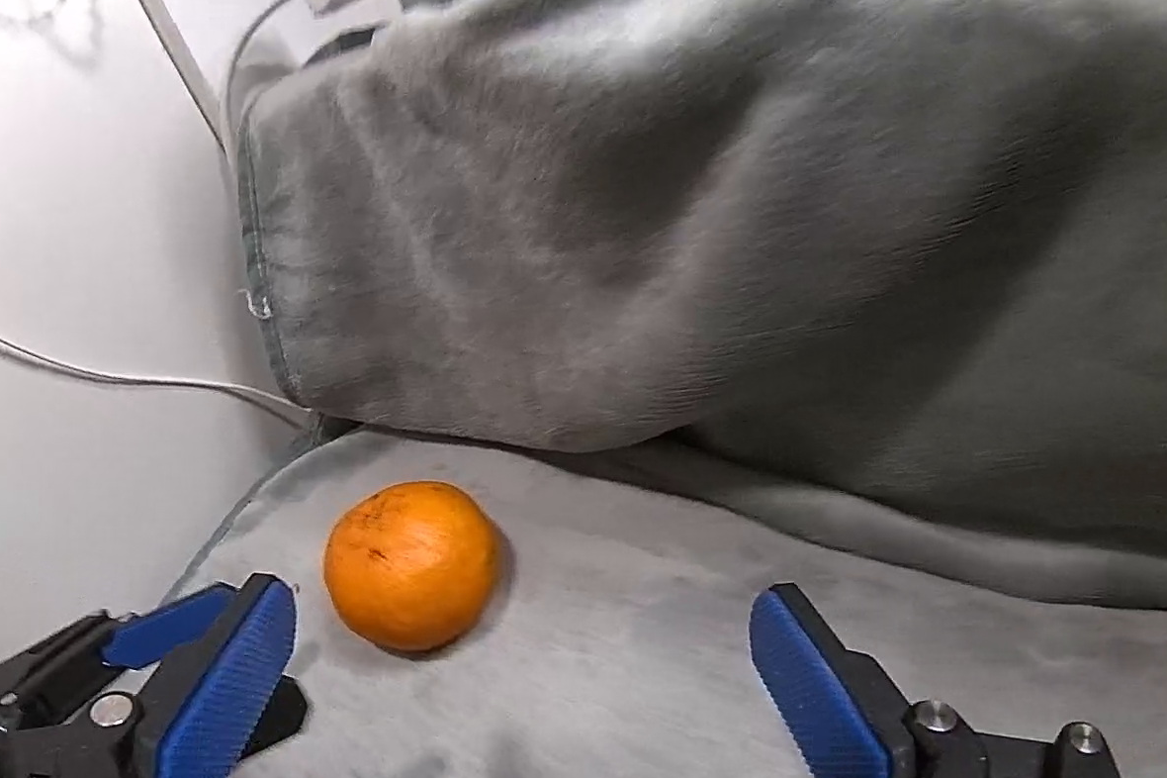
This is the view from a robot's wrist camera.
Give an estimate of the distance between the orange at <411, 559> and the grey blanket at <900, 183>. [centimetres] Return JSON. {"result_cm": 19.2}
What width must the gripper clear to close on the orange at <411, 559> in centimetres? Return JSON. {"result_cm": 7.0}
Which sits further from the lens, the orange at <411, 559> or the grey blanket at <900, 183>? Return JSON. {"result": "orange"}
